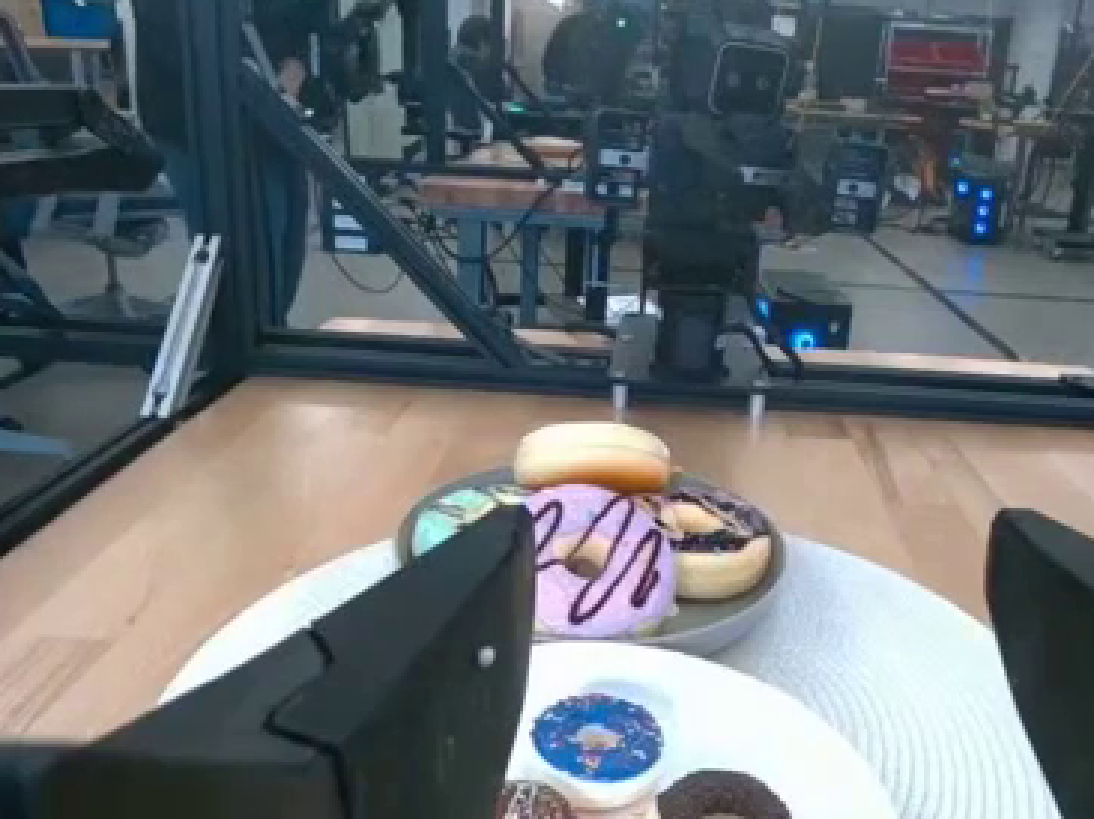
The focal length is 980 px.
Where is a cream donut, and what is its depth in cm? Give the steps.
Location: (605, 455)
Endpoints: (515, 458), (668, 458)
Apparent size = 668 - 515 = 153 px
True size: about 7.9 cm
Depth = focal length * true size / apparent size = 980 * 7.9 / 153 = 50.6 cm
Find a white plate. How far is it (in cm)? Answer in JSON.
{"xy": [736, 727], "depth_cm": 37.1}
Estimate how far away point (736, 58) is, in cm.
59.2
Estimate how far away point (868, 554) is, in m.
0.540
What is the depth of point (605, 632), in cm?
40.4
